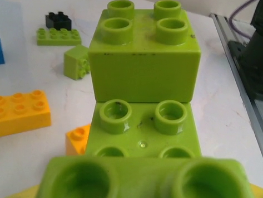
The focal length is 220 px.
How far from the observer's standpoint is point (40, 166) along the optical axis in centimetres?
17.8

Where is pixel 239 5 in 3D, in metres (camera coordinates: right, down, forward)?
(0.311, -0.270, 0.611)

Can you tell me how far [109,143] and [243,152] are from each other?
204mm

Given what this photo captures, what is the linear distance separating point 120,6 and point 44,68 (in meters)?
0.208

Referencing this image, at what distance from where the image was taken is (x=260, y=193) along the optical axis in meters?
0.064

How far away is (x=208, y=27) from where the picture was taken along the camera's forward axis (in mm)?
525

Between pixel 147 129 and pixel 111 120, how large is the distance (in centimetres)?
1.4

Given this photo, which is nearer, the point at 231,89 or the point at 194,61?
the point at 194,61

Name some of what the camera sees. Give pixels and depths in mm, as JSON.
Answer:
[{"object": "green plate", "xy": [59, 36], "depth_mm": 329}, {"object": "black brick", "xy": [57, 19], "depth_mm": 344}]

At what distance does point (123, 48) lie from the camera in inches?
3.08

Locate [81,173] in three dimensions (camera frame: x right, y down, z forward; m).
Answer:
(-0.013, 0.019, 0.056)

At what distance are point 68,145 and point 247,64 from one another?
13.21 inches

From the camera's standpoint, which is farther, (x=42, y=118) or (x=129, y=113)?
(x=42, y=118)

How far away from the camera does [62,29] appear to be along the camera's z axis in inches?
13.32

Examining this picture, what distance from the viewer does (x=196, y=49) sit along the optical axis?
3.01 inches

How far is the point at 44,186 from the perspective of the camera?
0.050 m

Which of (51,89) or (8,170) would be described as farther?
(51,89)

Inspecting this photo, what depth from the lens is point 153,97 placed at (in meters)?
0.090
